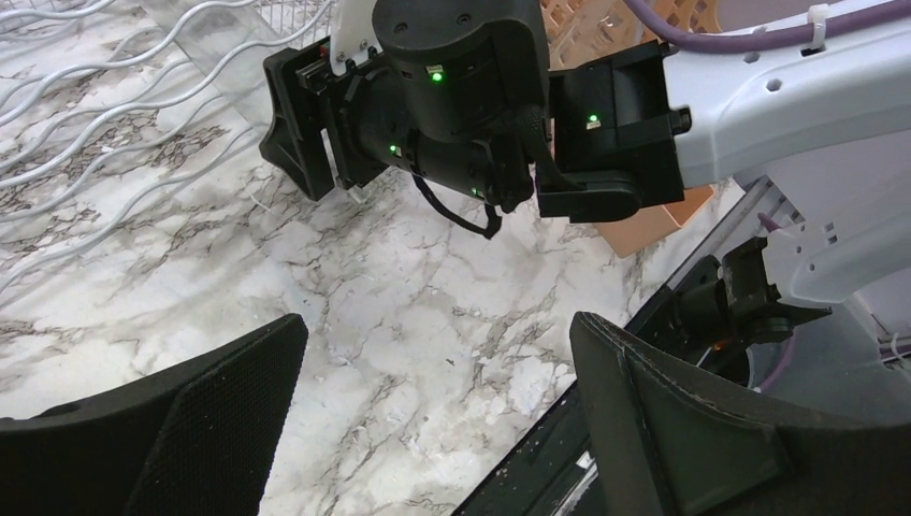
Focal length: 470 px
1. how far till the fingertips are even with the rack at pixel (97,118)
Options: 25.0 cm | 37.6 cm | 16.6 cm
25.0 cm
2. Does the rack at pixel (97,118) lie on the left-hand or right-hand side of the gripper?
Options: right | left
left
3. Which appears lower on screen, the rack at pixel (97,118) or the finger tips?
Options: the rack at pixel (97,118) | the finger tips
the finger tips
